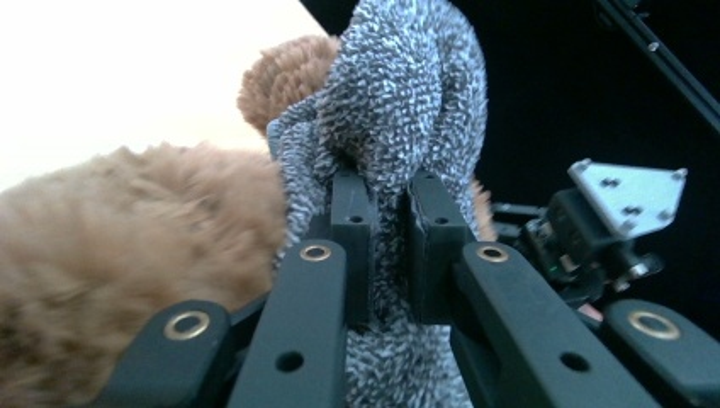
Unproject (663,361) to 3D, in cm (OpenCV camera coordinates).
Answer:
(4.3, 2.2, 5.2)

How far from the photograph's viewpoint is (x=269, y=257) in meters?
0.104

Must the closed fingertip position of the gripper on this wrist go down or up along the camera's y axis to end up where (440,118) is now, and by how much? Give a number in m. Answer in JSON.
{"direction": "up", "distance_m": 0.035}

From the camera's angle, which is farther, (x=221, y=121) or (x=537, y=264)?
(x=221, y=121)

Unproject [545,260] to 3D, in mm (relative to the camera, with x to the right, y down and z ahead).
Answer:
(121, 37, 239)

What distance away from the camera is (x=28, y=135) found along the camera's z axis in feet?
0.609

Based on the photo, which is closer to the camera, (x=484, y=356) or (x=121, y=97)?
(x=484, y=356)

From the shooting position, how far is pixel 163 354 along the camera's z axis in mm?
54

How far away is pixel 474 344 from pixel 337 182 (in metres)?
0.052

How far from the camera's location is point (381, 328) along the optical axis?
0.095 m

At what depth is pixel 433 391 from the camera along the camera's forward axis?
0.093 metres

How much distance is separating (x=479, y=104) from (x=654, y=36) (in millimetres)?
1097

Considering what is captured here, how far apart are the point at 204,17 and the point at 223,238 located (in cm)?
34.7

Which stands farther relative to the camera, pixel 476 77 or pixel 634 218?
pixel 634 218

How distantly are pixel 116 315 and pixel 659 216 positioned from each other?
252 mm

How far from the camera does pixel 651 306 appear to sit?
0.062 meters

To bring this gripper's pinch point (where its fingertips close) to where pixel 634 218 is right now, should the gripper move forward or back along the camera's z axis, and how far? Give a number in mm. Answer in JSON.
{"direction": "forward", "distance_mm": 86}

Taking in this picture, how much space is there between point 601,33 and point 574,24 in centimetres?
6.8

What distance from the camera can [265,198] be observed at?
0.360ft

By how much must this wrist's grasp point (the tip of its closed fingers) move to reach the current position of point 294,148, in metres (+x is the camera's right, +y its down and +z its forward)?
(-0.031, -0.025, 0.006)

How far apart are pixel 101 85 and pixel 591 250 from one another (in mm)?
314

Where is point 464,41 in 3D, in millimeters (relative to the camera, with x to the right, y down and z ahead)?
(33, -51, 115)

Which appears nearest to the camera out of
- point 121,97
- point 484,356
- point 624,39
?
point 484,356

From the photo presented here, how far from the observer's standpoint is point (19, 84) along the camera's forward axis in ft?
0.652

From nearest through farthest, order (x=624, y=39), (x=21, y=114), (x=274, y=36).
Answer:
1. (x=21, y=114)
2. (x=274, y=36)
3. (x=624, y=39)

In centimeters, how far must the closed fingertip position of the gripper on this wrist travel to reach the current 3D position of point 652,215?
17.5

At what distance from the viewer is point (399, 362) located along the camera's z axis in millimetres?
92
